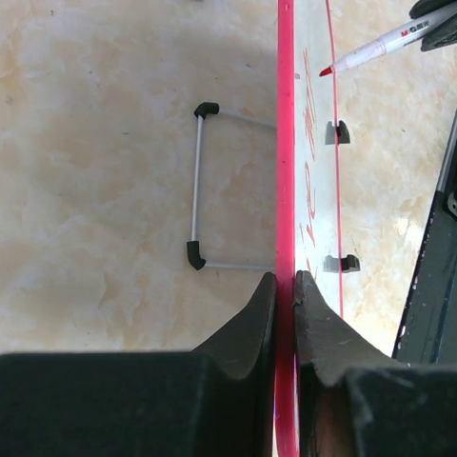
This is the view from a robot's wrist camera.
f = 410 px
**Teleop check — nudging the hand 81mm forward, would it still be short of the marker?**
Yes.

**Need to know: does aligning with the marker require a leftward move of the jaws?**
No.

